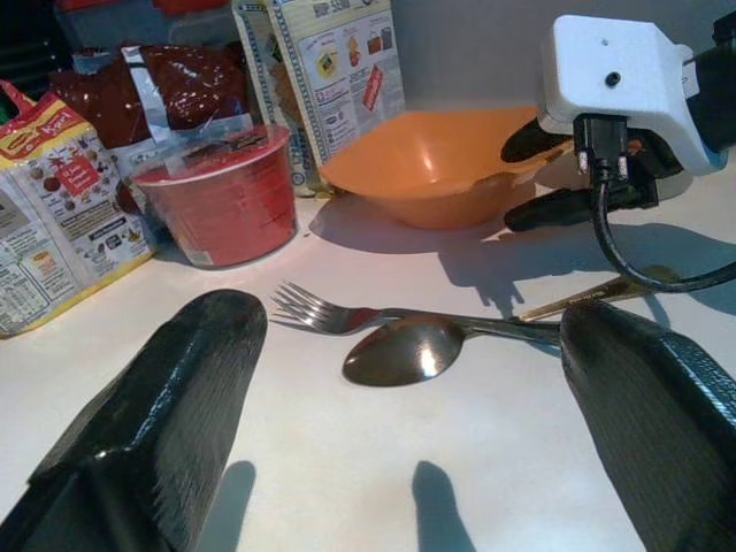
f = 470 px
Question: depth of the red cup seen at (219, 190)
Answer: 13.1in.

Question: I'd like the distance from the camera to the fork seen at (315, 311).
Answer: 11.5in.

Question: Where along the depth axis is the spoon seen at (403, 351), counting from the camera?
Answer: 9.7in.

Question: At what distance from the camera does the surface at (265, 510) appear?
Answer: 7.2in.

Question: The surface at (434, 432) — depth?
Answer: 7.9in.

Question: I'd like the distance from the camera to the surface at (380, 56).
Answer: 17.5in.

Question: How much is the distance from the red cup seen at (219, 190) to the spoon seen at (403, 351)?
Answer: 7.2in.

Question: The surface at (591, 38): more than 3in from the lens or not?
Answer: Yes.

